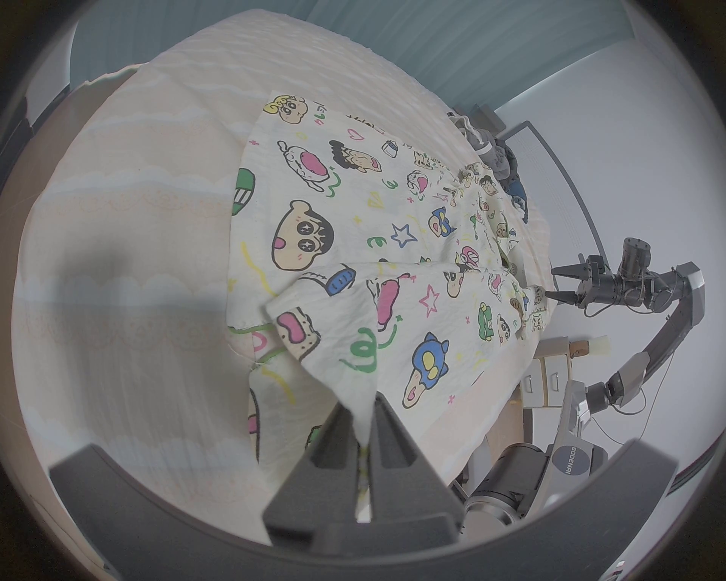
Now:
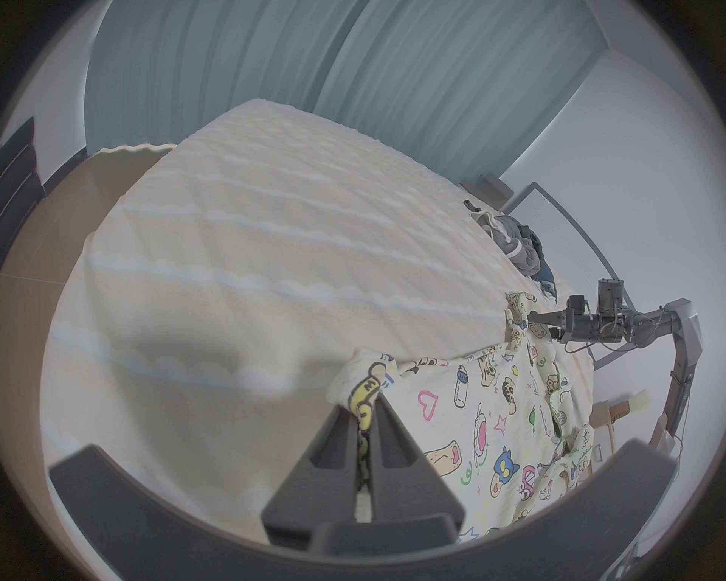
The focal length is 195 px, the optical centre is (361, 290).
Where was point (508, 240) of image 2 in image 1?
[481, 143]
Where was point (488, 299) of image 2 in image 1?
[442, 151]
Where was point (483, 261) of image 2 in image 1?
[446, 137]
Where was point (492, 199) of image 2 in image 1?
[483, 129]
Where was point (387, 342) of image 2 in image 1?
[343, 110]
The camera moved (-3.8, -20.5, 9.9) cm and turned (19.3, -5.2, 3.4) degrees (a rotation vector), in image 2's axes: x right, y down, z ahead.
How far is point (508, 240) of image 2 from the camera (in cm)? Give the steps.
Same point in image 1: (481, 143)
Lens distortion: too large to triangulate
Estimated depth ≈ 58.9 cm
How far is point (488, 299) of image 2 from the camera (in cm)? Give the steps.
Same point in image 1: (442, 151)
Lens distortion: too large to triangulate
Estimated depth ≈ 32.9 cm
